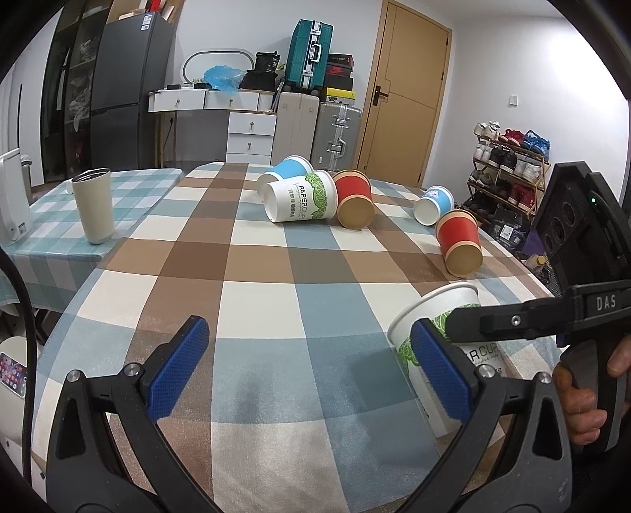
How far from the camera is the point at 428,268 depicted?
12.23 inches

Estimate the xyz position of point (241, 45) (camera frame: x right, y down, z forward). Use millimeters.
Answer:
(-666, -2006, 1699)

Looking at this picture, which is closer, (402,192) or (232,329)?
(232,329)

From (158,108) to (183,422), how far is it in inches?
85.98

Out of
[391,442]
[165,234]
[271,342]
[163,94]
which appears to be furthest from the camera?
[163,94]

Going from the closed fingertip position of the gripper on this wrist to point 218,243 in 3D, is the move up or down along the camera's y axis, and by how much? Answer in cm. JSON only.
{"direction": "up", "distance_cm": 4.2}

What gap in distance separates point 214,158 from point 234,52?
3.730 feet

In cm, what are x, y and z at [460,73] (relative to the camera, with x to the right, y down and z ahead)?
(208.0, -243.0, 218.8)

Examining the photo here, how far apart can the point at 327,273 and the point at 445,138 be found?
343.7cm

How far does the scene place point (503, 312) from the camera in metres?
0.090

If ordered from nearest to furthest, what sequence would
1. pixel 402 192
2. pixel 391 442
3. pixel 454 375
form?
pixel 454 375
pixel 391 442
pixel 402 192

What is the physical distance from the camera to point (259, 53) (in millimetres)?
1458

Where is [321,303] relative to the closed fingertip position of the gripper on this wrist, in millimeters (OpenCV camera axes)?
(11, 15, 89)

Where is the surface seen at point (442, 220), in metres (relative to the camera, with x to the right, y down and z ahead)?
(0.205, -0.044, 0.332)

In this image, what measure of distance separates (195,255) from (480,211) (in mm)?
2355

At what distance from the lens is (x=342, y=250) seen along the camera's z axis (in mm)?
309

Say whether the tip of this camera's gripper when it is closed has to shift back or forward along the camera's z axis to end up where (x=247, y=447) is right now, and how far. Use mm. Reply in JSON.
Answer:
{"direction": "back", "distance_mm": 31}

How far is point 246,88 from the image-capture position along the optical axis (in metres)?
1.619

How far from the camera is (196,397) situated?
12.0cm

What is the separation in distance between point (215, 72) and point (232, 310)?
2.084m

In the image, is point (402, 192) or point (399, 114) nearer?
point (402, 192)

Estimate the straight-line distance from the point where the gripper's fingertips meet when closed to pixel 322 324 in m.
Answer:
0.072

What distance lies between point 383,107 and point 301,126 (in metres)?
1.378

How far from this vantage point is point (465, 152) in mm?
2360

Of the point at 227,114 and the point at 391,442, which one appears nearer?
the point at 391,442

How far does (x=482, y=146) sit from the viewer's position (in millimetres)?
1757

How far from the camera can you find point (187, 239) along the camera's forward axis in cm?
27.4
